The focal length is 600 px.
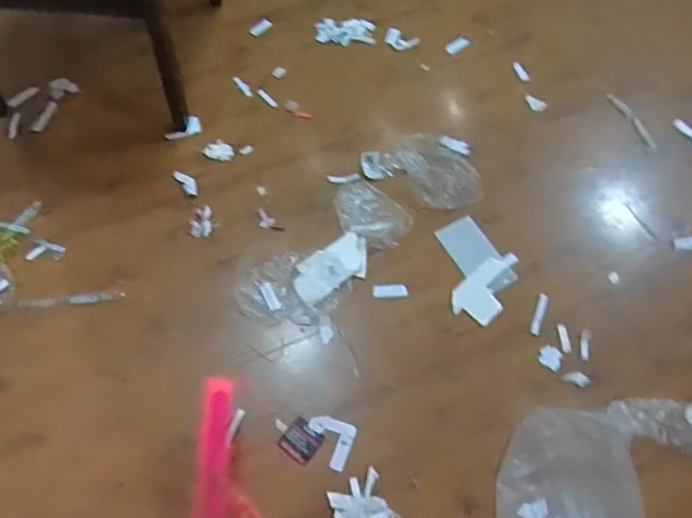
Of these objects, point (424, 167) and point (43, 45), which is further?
point (43, 45)

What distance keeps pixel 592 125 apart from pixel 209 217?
105.1cm

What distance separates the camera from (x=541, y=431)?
1208 mm

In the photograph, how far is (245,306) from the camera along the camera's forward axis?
1328 millimetres

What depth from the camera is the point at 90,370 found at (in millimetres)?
1278

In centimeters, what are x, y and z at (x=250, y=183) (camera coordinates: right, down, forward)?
(-24.1, -19.2, 150.4)

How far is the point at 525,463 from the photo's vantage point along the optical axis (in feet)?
3.854

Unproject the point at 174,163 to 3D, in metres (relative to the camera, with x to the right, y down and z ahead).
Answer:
(-0.432, -0.240, 1.499)

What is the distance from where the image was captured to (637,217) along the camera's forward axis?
1440mm

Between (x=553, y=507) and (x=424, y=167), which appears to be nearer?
(x=553, y=507)

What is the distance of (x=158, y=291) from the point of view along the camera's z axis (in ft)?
4.466

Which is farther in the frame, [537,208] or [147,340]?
[537,208]

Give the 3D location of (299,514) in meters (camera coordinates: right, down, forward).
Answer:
(-0.090, 0.489, 1.138)

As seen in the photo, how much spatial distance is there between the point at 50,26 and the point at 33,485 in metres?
1.199

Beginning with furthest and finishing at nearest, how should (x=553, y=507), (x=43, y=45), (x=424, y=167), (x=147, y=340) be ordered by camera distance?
(x=43, y=45), (x=424, y=167), (x=147, y=340), (x=553, y=507)

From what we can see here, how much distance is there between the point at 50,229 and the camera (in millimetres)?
1403

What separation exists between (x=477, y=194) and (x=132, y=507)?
1028mm

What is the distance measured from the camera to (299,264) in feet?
4.510

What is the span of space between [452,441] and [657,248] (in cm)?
69.8

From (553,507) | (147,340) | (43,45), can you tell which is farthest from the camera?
(43,45)

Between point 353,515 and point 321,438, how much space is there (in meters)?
0.158

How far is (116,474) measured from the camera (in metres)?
1.182

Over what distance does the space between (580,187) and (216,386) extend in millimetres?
1125
